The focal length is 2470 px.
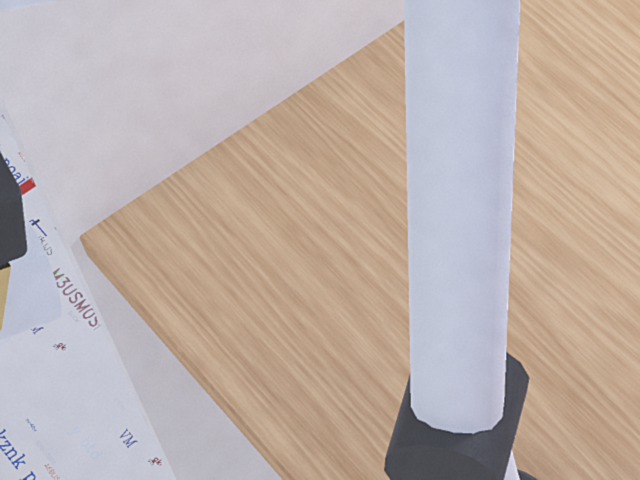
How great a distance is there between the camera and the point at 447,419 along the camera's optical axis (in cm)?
154.6

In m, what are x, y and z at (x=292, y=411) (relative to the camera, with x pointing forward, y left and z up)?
(1.837, 0.020, -0.128)

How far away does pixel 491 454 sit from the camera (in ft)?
5.12

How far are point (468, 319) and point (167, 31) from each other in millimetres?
538

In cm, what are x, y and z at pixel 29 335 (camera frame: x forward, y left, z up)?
(287.8, 33.9, -11.1)

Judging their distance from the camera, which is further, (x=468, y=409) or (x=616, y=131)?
(x=616, y=131)

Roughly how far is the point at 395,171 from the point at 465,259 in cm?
56.0

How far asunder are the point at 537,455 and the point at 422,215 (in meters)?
0.43

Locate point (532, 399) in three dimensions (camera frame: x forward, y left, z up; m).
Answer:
(1.801, -0.155, -0.116)

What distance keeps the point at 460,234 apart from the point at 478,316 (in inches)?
3.38

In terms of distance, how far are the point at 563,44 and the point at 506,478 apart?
1.642 feet

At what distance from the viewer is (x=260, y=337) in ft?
6.19

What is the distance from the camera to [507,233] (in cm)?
141.2

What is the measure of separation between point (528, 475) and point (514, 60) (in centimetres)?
50.7

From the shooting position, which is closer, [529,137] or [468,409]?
[468,409]

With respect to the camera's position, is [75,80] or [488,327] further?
[75,80]

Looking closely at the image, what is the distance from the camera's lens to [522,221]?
1904mm

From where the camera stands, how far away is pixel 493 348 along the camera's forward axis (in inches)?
58.75

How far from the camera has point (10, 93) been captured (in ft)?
6.06

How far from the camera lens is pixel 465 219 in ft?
4.50

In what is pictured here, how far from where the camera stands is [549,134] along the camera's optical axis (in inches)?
76.85
